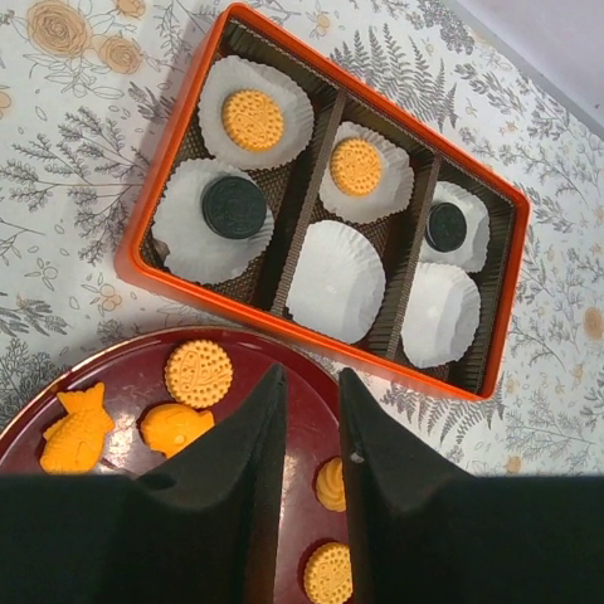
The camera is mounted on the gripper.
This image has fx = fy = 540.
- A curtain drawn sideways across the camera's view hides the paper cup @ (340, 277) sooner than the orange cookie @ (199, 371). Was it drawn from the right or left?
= right
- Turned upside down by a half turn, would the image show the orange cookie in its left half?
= no
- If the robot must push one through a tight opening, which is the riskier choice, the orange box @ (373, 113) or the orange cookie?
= the orange box
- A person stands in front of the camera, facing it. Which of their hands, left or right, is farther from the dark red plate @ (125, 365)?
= left
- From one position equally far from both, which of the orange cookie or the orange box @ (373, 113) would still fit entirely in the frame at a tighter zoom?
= the orange cookie
